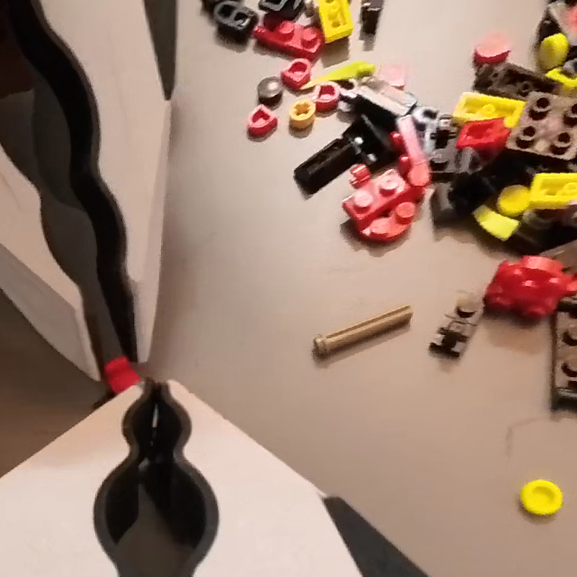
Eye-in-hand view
From the lens, the spot at (80,499) is about 0.082 m away.
Between the spot at (397,36) and the spot at (115,175), the one lying at greater depth is the spot at (397,36).
Measured from the camera, the spot at (231,163) is 0.195 m away.
Between the spot at (115,175) and the spot at (397,36), the distance is 0.109 m.
